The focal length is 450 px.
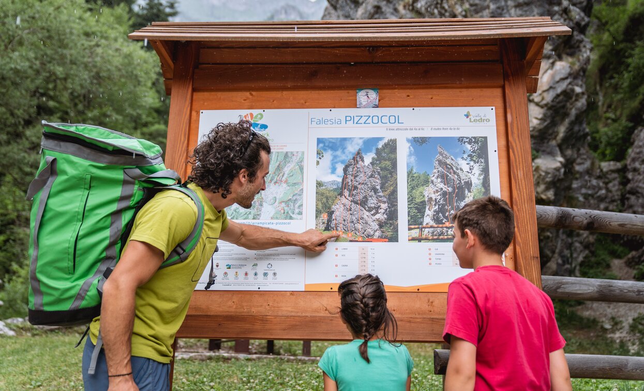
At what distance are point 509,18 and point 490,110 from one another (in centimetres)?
66

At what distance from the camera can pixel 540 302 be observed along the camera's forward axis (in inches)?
78.5

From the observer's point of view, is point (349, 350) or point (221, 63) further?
point (221, 63)

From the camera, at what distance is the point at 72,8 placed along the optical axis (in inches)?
603

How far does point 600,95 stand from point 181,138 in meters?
20.0

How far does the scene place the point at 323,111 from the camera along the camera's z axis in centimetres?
316

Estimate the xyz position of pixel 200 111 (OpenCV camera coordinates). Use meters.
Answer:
(-0.86, -0.59, 3.21)

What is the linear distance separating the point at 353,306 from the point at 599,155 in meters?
18.8

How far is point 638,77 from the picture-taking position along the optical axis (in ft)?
52.4

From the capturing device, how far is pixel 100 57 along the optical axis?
15.5m

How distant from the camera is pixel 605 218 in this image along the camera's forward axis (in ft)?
14.6

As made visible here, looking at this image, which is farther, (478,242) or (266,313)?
(266,313)

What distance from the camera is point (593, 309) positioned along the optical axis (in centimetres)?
1398

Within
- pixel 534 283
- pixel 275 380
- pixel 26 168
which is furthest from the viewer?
pixel 26 168

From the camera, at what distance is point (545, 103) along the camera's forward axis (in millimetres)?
13328

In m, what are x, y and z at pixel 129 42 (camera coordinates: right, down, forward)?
(-7.70, -6.11, 18.11)

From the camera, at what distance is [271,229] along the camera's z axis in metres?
2.96

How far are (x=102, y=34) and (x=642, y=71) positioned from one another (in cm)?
1910

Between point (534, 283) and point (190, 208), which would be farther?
point (534, 283)

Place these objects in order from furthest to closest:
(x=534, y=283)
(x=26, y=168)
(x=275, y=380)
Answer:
(x=26, y=168) > (x=275, y=380) > (x=534, y=283)

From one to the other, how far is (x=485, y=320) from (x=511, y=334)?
0.37 feet

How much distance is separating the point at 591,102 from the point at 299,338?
19752 mm

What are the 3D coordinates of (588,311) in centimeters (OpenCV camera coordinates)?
(823, 357, 1398)
